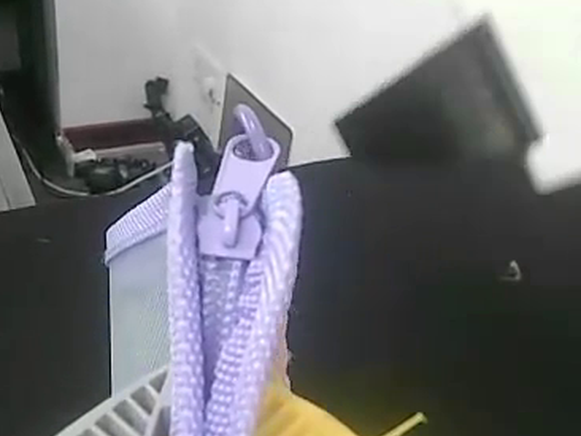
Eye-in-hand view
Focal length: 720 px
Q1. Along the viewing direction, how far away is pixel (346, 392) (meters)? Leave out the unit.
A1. 0.42

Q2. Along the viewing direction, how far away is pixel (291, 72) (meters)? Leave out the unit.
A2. 1.21

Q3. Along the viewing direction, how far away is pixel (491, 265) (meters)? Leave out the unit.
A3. 0.54

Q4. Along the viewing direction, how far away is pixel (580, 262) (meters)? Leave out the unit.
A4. 0.56

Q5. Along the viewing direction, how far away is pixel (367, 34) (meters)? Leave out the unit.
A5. 1.04

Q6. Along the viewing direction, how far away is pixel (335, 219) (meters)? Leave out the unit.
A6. 0.57

